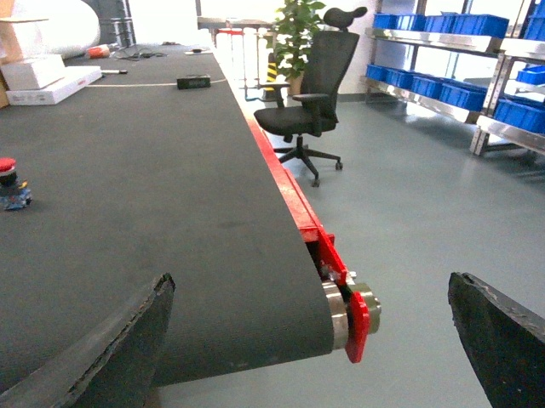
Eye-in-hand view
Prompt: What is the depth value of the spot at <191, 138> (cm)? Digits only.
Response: 88.5

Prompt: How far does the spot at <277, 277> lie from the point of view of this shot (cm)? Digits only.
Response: 43.3

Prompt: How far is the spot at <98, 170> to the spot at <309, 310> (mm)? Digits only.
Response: 550

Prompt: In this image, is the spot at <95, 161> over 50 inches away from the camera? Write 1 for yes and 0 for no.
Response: 0

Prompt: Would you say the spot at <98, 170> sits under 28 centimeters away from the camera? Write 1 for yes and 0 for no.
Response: 0

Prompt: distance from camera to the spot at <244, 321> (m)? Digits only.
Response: 0.386

